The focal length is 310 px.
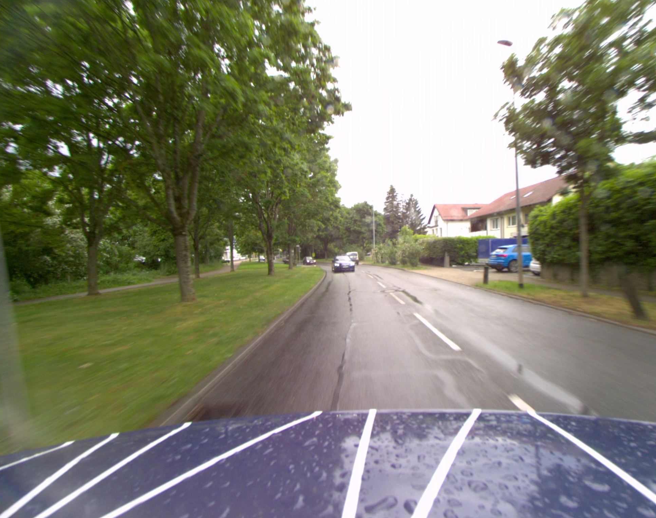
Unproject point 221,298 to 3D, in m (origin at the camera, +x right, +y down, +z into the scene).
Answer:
(-3.75, 1.44, 12.09)

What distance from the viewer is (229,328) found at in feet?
24.0

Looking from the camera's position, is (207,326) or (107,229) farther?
(107,229)

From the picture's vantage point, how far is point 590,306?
21.3ft

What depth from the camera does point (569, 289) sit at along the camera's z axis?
921 centimetres

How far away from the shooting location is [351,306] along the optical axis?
9.82 m

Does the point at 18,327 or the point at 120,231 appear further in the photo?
the point at 120,231

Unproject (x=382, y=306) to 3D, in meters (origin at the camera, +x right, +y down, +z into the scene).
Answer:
(1.77, 1.45, 9.36)

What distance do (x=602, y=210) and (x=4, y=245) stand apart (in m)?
28.7

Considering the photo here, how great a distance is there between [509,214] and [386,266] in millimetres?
15212

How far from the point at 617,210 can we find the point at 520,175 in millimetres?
3018

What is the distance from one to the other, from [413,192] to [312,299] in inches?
2420

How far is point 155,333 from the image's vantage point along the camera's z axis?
7.15 meters

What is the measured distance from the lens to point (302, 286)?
608 inches

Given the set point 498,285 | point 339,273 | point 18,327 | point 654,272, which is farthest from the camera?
point 339,273

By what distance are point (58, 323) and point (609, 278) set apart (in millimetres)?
15969

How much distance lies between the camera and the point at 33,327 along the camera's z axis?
8721 mm

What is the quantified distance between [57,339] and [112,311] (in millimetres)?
3758

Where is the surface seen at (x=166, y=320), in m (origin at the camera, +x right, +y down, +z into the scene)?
(-3.84, 1.50, 8.35)

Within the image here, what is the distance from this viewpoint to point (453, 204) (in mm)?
57635

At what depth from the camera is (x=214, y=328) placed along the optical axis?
7309 mm

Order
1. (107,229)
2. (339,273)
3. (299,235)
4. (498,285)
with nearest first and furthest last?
(498,285)
(107,229)
(339,273)
(299,235)

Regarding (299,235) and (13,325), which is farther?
(299,235)
